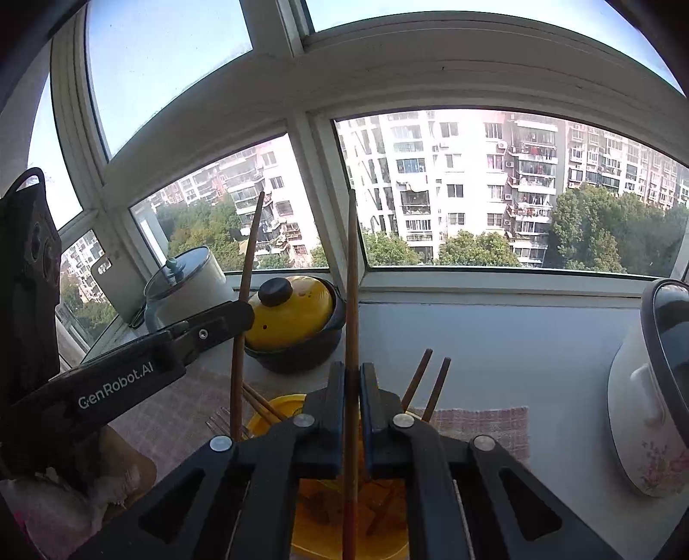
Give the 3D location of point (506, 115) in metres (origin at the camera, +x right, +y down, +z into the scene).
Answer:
(0.221, -0.256, 0.251)

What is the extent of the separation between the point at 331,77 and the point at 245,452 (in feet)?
1.187

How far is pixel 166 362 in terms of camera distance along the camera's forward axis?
7.1cm

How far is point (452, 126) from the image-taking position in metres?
0.293

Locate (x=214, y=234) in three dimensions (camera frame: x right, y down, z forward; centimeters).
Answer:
(-31.8, -15.7, 56.6)

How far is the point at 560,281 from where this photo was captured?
368mm

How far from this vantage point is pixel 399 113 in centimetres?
30.0

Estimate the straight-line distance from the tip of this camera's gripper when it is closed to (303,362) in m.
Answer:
0.242

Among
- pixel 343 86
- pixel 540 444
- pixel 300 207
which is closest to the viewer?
pixel 540 444

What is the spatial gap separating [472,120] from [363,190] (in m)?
0.209

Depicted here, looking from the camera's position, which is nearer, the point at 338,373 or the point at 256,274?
the point at 338,373

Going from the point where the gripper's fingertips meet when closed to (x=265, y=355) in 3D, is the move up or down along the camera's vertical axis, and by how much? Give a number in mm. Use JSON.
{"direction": "down", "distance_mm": 36}

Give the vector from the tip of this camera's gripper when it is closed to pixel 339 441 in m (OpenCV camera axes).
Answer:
(-0.003, 0.007, -0.056)

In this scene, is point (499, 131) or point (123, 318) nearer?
point (499, 131)

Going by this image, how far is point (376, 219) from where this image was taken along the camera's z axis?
436mm

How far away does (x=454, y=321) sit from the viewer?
39.9cm

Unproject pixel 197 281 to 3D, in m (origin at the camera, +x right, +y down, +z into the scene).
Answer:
(-0.267, -0.034, 0.419)

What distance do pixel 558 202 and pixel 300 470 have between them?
0.477 m

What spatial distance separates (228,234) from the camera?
1.823ft

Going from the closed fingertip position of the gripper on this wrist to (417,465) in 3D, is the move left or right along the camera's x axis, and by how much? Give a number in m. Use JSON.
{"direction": "right", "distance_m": 0.018}

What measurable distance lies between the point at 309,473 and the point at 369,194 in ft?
1.349

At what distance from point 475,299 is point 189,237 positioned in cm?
68.2

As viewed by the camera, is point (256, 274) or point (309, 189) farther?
point (256, 274)

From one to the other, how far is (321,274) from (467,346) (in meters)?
0.312

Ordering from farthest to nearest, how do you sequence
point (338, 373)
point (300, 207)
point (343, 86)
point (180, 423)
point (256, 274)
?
point (256, 274) → point (300, 207) → point (180, 423) → point (343, 86) → point (338, 373)

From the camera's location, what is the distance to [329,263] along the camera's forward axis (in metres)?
0.469

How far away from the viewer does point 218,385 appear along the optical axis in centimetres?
39.5
